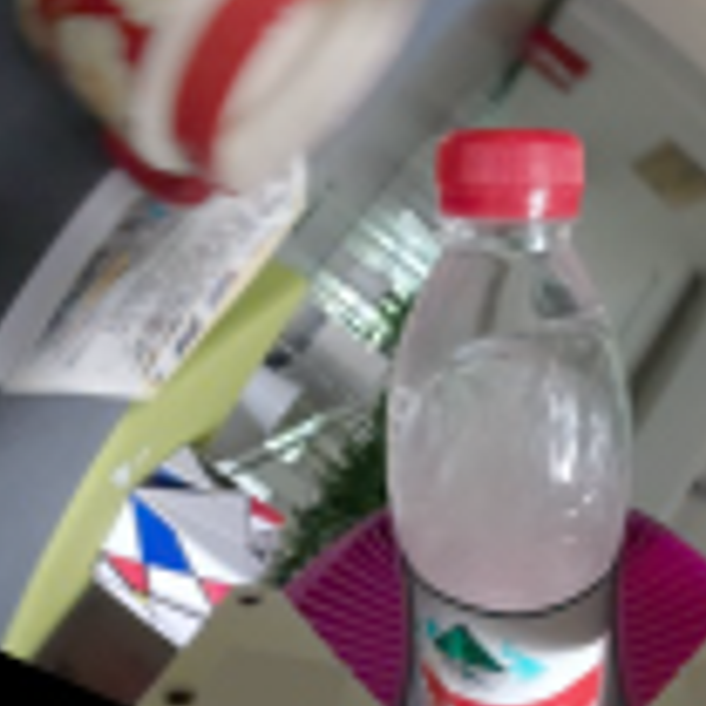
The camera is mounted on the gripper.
depth from camera for pixel (x=614, y=207)
A rough figure will do.
=> Close to 5.8 m.
whether pixel (x=648, y=329) is farther from the viewer than pixel (x=84, y=30)
=> Yep
How far does the camera sit from pixel (x=634, y=3)? A rough figure will do.
=> It's roughly 3.5 m from the lens.
Pixel (x=675, y=403) — depth? A rough figure will do.
=> Looks like 4.5 m.
How much distance lies between pixel (x=152, y=668) and pixel (x=648, y=329), point to point? A rough figure will do.
=> Close to 5.8 m.
How far into the scene is pixel (x=152, y=668), counting from the camera? A rough figure will do.
=> Approximately 3.9 m.
How far does the camera sit from pixel (x=553, y=105)? A rough figure will do.
=> About 5.1 m.
Please determine how far apart pixel (x=634, y=3) and pixel (x=614, y=207) are. A rough figure will do.
=> Estimated: 2.7 m.
